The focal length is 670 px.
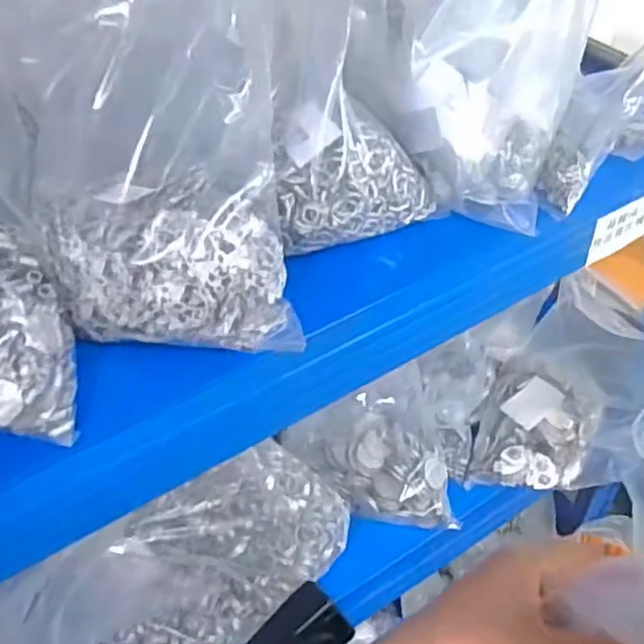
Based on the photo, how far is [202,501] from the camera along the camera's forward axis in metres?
0.781

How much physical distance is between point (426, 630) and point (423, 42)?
1.347 ft

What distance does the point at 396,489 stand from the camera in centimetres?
83.5

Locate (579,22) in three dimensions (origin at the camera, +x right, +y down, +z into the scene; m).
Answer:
(0.199, -0.232, 0.505)

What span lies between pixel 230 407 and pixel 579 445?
1.854 feet

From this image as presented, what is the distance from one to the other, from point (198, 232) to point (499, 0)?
281 mm

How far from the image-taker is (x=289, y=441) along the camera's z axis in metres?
0.867

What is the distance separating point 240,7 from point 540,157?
256 millimetres

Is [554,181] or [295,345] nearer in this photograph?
[295,345]

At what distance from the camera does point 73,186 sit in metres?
0.478

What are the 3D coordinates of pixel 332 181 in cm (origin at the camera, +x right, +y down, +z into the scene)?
(0.9, -9.9, 48.6)

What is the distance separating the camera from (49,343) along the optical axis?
1.506ft

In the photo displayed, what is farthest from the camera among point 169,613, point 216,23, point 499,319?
point 499,319

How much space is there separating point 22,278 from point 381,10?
32.5cm

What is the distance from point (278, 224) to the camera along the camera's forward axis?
48.2cm

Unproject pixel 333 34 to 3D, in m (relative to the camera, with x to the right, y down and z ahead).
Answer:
(0.010, -0.214, 0.513)

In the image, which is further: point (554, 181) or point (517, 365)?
point (517, 365)

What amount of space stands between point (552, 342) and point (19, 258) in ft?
1.932

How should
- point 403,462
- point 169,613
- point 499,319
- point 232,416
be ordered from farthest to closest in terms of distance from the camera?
point 499,319 > point 403,462 > point 169,613 > point 232,416

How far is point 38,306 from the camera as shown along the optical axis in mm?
464

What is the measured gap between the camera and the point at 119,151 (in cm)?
44.9

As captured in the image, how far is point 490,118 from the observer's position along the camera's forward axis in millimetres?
506

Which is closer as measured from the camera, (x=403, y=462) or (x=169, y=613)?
(x=169, y=613)
